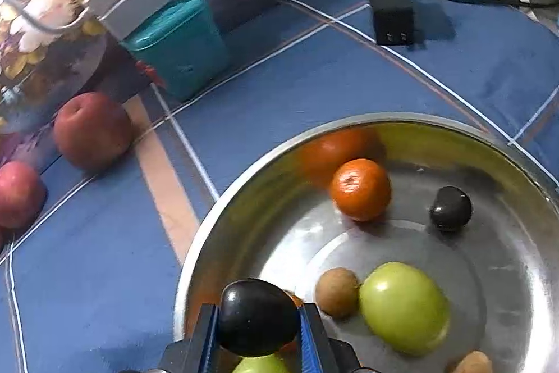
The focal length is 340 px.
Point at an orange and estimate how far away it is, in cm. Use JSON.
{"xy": [360, 190], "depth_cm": 18.8}
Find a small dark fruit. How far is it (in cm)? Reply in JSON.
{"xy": [451, 207], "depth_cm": 17.4}
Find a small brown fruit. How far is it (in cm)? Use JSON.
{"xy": [337, 291], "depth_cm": 17.4}
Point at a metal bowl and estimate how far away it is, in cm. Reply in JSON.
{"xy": [536, 187], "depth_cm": 14.7}
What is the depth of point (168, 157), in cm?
29.4
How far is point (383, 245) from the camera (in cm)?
20.0
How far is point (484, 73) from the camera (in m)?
0.226
